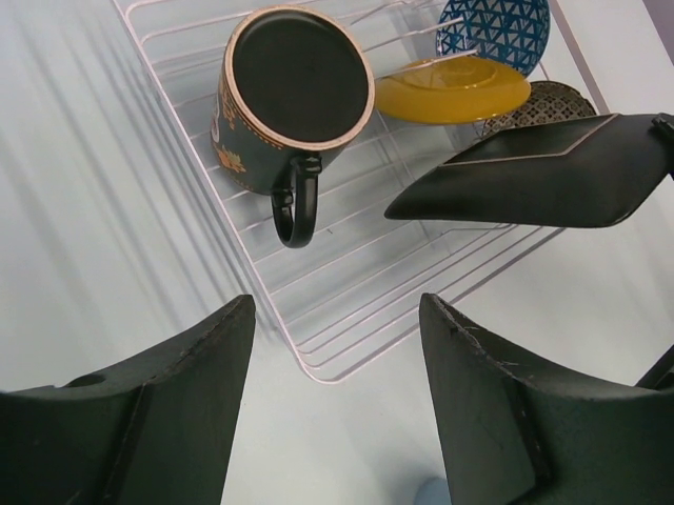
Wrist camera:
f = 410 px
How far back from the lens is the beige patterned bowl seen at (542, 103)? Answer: 15.9 in
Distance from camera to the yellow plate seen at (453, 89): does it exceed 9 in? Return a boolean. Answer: true
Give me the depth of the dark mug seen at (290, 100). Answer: 10.2 in
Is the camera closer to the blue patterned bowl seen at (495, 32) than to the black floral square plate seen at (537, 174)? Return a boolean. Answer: false
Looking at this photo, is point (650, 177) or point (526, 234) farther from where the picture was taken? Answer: point (526, 234)
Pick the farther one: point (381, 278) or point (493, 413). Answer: point (381, 278)
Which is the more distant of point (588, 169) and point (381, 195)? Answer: point (381, 195)
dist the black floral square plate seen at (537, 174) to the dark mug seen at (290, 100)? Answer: 6.7 in
